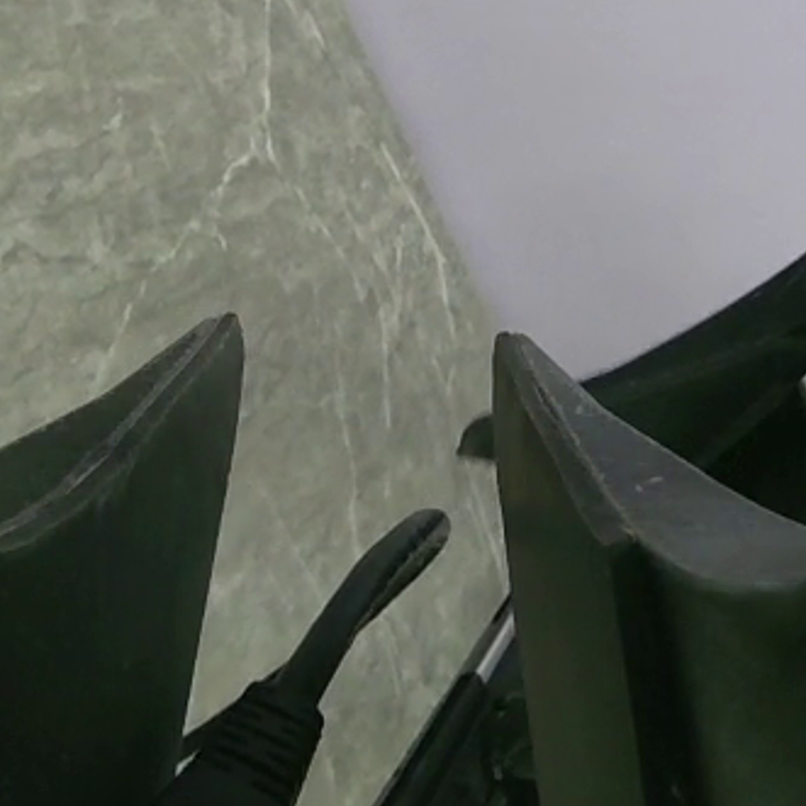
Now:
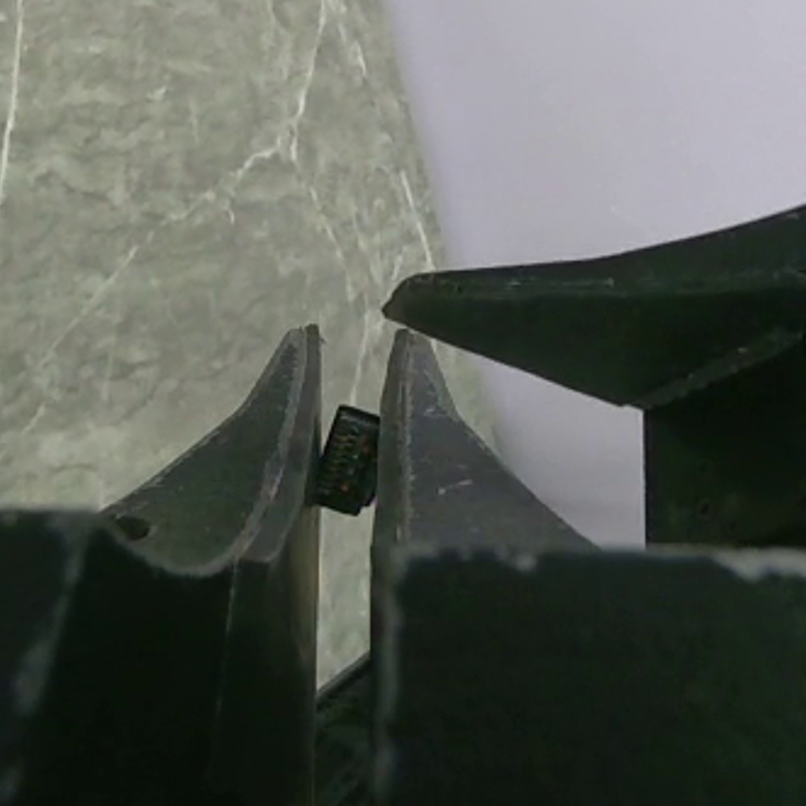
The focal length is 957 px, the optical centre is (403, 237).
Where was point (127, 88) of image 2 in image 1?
[80, 125]
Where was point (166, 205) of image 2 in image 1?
[152, 248]
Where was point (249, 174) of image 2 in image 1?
[230, 188]
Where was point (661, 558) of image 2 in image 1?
on the gripper
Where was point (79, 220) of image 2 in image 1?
[61, 292]
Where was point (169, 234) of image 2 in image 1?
[162, 281]
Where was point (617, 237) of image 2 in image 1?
[620, 171]
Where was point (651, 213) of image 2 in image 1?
[652, 140]
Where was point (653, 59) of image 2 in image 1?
out of view
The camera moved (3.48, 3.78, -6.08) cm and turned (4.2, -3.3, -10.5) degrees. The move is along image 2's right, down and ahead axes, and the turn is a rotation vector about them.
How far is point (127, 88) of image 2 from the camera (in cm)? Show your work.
In image 1: (80, 125)
Lens distortion: small
Corrected for the turn = (80, 125) rotated by (-4.2, 3.3, 10.5) degrees = (161, 146)
Disparity in y = 146 - 88 = 58 px
Pixels from centre = 146 - 237 = -91 px
Depth = (focal length * move down - pixels from centre * move ahead) / disparity = (957 * 3.78 - (-91) * (-6.08)) / 58 = (3617.46 - 553.28) / 58 = 3064.18 / 58 = 52.8 cm
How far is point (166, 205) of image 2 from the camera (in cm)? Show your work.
In image 1: (152, 248)
Lens distortion: small
Corrected for the turn = (152, 248) rotated by (-4.2, 3.3, 10.5) degrees = (205, 277)
Disparity in y = 277 - 205 = 72 px
Pixels from centre = 277 - 237 = 40 px
Depth = (focal length * move down - pixels from centre * move ahead) / disparity = (957 * 3.78 - 40 * (-6.08)) / 72 = (3617.46 - (-243.2)) / 72 = 3860.66 / 72 = 53.6 cm
